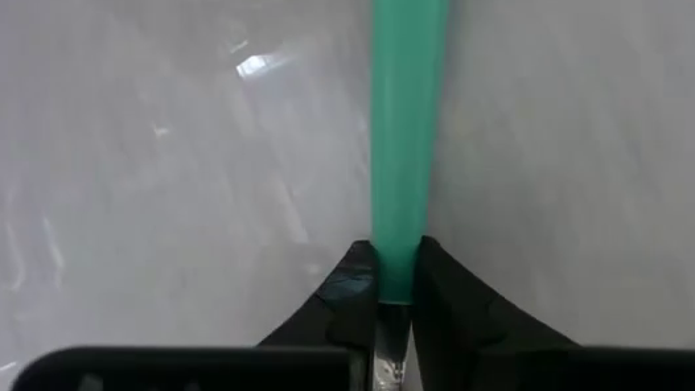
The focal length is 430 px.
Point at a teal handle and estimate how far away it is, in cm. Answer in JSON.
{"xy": [394, 4], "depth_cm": 8.7}
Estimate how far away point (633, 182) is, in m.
0.090
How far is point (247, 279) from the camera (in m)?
0.105
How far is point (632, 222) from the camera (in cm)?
8.9
